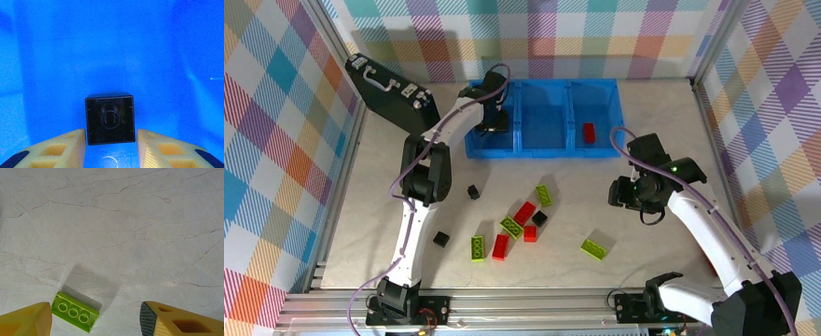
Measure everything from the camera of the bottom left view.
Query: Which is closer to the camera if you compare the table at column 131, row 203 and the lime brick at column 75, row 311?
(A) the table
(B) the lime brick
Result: A
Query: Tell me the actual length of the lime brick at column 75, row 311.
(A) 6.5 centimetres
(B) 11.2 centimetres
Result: A
